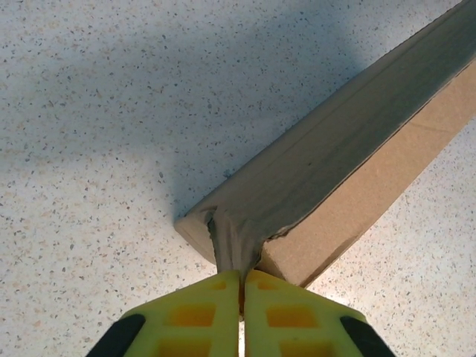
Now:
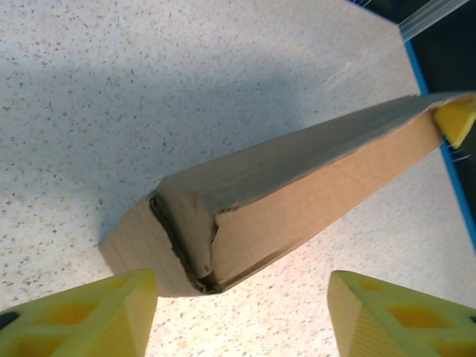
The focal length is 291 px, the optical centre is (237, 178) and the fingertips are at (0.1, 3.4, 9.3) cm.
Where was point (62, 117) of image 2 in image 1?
[110, 101]
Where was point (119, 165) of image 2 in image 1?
[170, 137]
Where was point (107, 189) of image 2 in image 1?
[164, 162]
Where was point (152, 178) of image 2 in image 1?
[204, 143]
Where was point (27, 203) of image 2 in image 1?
[101, 187]
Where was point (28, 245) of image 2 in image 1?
[110, 223]
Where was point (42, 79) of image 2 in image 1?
[85, 67]
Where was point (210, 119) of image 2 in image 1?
[252, 68]
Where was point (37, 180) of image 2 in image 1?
[103, 165]
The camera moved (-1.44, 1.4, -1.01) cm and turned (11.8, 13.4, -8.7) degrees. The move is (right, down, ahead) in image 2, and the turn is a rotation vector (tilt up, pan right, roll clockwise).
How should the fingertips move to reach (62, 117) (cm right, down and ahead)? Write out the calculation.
In image 1: (110, 101)
Lens distortion: small
With the camera's turn undone = (110, 101) rotated by (-11.8, -13.4, 8.7) degrees = (37, 131)
Shift in x = 37 − 62 = -25 px
Pixels from centre = 37 − 237 = -200 px
Depth = (focal length × move right − pixels from centre × move ahead) ÷ shift = (291 × (-1.44) − (-200) × (-1.01)) ÷ (-25) = (-419.04 − 202) ÷ (-25) = -621.04 ÷ (-25) = 24.8 cm
Right of the camera ≈ -15.2 cm
Down from the camera ≈ -5.2 cm
Offset = (right, down, depth) − fingertips = (-15.2, -5.2, 24.8) − (0.1, 3.4, 9.3) = (-15.3, -8.6, 15.5) cm
Would the fingertips close on that exact spot? no
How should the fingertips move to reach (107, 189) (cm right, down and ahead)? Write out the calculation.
In image 1: (164, 162)
Lens distortion: small
With the camera's turn undone = (164, 162) rotated by (-11.8, -13.4, 8.7) degrees = (84, 206)
Shift in x = 84 − 107 = -23 px
Pixels from centre = 84 − 237 = -153 px
Depth = (focal length × move right − pixels from centre × move ahead) ÷ shift = (291 × (-1.44) − (-153) × (-1.01)) ÷ (-23) = (-419.04 − 154.53) ÷ (-23) = -573.57 ÷ (-23) = 24.9 cm
Right of the camera = (x − centre x) × depth ÷ focal length = (107 − 237) × 24.9 ÷ 291 = -11.1 cm
Down from the camera = (y − centre y) × depth ÷ focal length = (189 − 178) × 24.9 ÷ 291 = 0.9 cm
Offset = (right, down, depth) − fingertips = (-11.1, 0.9, 24.9) − (0.1, 3.4, 9.3) = (-11.2, -2.5, 15.6) cm
Would the fingertips close on that exact spot? no
